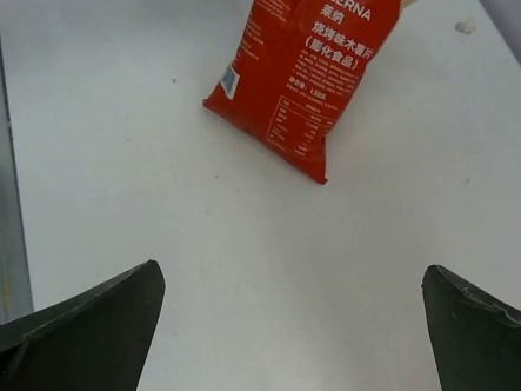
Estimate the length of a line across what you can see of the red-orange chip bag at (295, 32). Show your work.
Actual size ≈ 13.8 cm
Edges: (251, 7), (364, 71)
Size in pixels = √((364 − 251)² + (71 − 7)²) = 130 px
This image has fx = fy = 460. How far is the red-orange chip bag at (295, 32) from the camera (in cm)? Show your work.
Depth = focal length × actual size / size in pixels = 460 × 13.8 / 130 = 48.8 cm
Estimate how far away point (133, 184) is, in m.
0.56
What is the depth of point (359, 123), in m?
0.62
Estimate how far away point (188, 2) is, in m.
0.68
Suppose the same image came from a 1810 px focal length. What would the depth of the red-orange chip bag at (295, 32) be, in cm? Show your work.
Depth = focal length × actual size / size in pixels = 1810 × 13.8 / 130 = 192.1 cm
